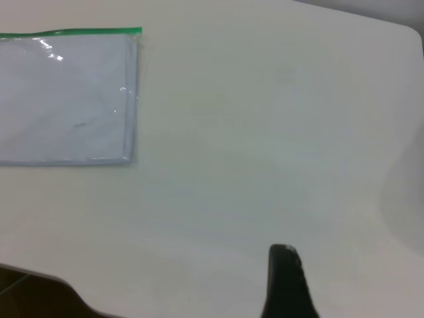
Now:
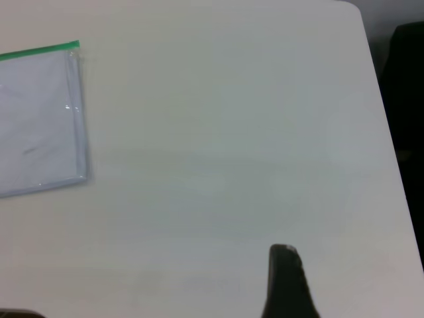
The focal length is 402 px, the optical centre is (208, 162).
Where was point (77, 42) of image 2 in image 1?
[140, 28]
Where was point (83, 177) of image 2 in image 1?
[127, 158]
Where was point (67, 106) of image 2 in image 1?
[122, 89]
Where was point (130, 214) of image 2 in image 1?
[166, 201]
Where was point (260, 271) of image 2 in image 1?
hidden
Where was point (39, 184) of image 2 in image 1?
[85, 158]
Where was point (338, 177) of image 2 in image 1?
[379, 200]
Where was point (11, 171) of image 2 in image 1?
[60, 141]
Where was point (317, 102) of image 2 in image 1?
[368, 122]
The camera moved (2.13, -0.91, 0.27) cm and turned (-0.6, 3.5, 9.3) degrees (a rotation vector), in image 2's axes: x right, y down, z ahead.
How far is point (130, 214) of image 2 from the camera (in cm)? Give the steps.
Same point in image 1: (166, 201)
Lens distortion: small
Corrected for the turn = (166, 201) rotated by (0.6, -3.5, -9.3) degrees = (148, 205)
Shift in x = 148 - 130 = 18 px
Pixels from centre = 148 - 208 = -60 px
Depth = (focal length * move right - pixels from centre * move ahead) / shift = (402 * 2.13 - (-60) * 0.27) / 18 = (856.26 - (-16.2)) / 18 = 872.46 / 18 = 48.5 cm
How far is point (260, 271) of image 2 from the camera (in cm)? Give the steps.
Same point in image 1: hidden, so can't triangulate
Estimated depth ~ 46.0 cm
